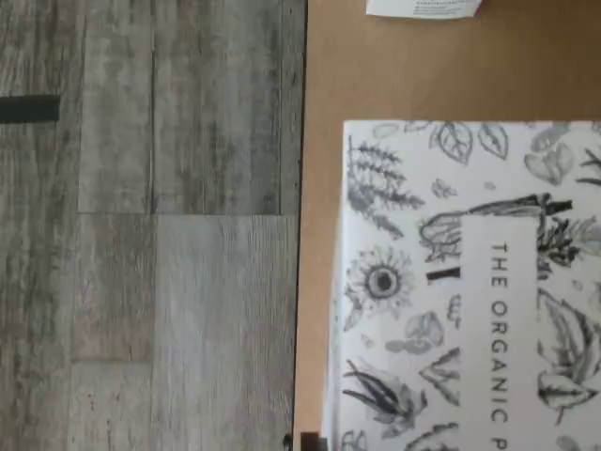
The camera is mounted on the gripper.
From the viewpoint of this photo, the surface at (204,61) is 0.386 metres away.
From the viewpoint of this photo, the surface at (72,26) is 0.390 metres away.
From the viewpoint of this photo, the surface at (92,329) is 0.374 metres away.
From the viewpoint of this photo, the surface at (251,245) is 0.377 metres away.
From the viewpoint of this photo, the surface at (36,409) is 0.371 metres away.
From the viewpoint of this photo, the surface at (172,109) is 0.384 metres away.
